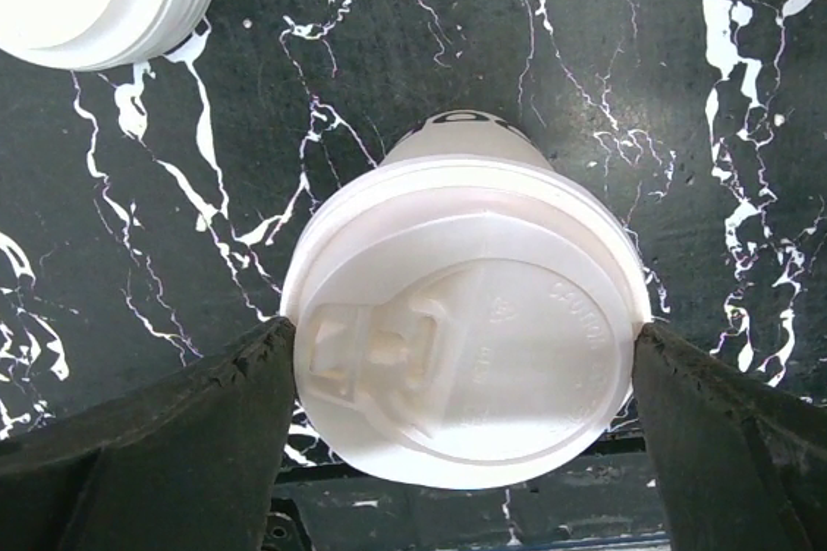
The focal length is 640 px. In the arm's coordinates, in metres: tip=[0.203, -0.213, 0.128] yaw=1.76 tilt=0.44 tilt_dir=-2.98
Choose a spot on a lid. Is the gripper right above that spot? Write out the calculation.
Lid: pixel (465, 298)
Going straight down, the gripper lands at: (463, 334)
Error right in the picture: about 0.001 m
Error up in the picture: about 0.016 m
Picture right, in the arm's axes = (cos(yaw), sin(yaw)) = (cos(1.76), sin(1.76)) = (-0.188, 0.982)
Picture up, in the arm's axes = (-sin(yaw), cos(yaw)) = (-0.982, -0.188)
Move = error right * picture right + error up * picture up = 0.001 * (-0.188, 0.982) + 0.016 * (-0.982, -0.188) = (-0.016, -0.002) m
Target = tip + move = (0.203, -0.213) + (-0.016, -0.002) = (0.187, -0.215) m
Length of the move = sqrt((-0.016)^2 + (-0.002)^2) = 0.016 m
Lined up (within 0.02 m)? 0.016 < 0.02, so yes
